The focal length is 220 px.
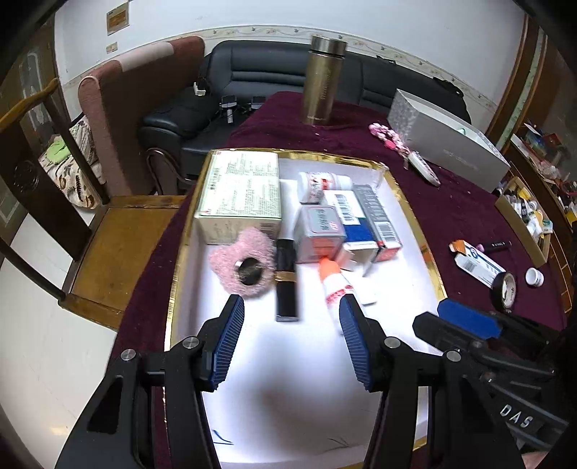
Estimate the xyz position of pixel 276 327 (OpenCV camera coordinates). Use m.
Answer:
(-0.011, 0.069, 0.173)

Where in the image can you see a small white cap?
(534, 277)

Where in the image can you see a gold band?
[286, 278]

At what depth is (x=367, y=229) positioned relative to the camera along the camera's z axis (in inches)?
7.95

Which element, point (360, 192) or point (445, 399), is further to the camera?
point (360, 192)

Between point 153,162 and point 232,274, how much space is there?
1208mm

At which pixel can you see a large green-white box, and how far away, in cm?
[240,193], 19.1 cm

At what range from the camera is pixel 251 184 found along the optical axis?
0.654 ft

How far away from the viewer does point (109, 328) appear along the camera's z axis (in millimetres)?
369

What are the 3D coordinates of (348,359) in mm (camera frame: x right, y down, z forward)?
(49, 97, 163)

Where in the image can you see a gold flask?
(323,79)

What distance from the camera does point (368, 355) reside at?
6.9 cm

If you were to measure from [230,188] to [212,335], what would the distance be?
0.144 metres

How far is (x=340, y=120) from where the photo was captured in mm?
422

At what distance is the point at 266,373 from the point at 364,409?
0.089 metres

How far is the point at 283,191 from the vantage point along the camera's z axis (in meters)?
0.260

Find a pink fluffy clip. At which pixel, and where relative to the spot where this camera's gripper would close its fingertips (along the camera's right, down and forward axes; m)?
(243, 260), offset (-0.036, -0.022, 0.040)

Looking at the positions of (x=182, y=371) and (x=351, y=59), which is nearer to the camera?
(x=182, y=371)

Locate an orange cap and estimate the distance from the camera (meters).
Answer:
(328, 267), 0.191 meters

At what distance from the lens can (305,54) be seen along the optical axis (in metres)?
0.946

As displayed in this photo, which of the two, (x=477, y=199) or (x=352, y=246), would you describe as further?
(x=477, y=199)

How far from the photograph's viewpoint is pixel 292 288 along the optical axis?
177 millimetres

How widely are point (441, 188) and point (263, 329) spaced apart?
38.8 centimetres
